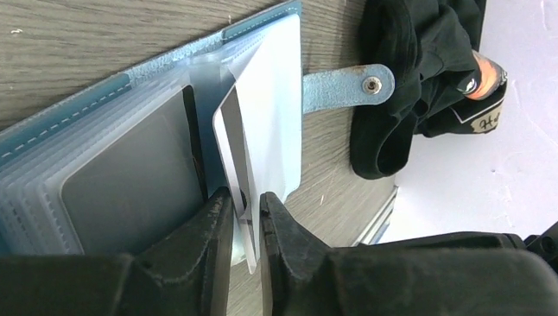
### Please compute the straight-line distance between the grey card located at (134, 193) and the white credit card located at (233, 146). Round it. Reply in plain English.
~0.04 m

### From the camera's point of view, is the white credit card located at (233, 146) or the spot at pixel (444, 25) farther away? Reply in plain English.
It's the spot at pixel (444, 25).

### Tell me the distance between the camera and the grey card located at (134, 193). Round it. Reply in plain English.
I'd estimate 0.09 m.

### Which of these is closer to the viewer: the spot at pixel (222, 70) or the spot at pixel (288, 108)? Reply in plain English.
The spot at pixel (222, 70), by the look of it.

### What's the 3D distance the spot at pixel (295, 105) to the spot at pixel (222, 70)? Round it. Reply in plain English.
0.07 m

